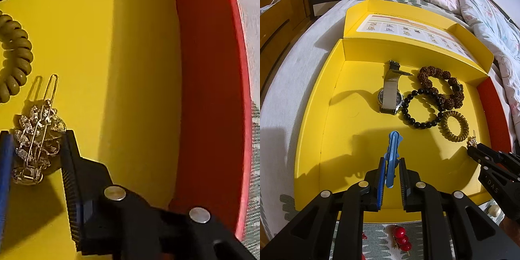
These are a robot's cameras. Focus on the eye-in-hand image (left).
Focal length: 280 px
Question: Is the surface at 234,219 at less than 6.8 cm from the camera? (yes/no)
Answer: no

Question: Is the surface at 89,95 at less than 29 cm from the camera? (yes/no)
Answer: yes

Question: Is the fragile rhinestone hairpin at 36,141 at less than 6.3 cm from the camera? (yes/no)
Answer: no

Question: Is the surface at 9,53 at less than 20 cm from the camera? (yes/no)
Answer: yes

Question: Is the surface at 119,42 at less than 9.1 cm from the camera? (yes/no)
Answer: no

